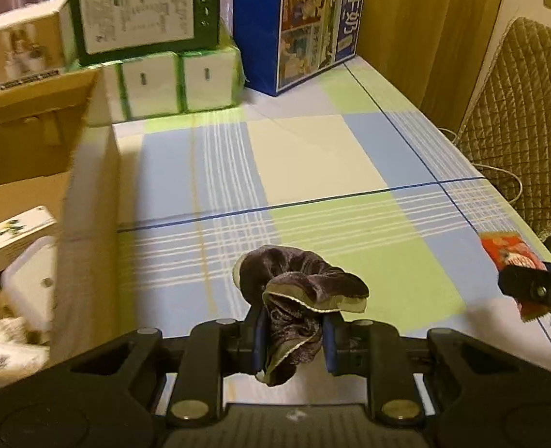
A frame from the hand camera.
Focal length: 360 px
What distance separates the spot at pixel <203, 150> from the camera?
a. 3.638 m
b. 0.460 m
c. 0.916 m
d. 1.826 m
b

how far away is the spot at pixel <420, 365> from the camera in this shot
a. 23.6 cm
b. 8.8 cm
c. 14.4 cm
b

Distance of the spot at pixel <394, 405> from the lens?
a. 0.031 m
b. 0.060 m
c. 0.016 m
b

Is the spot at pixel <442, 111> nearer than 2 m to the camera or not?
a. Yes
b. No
a

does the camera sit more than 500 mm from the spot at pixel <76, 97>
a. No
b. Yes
a

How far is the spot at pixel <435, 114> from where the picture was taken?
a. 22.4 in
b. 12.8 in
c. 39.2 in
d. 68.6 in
c

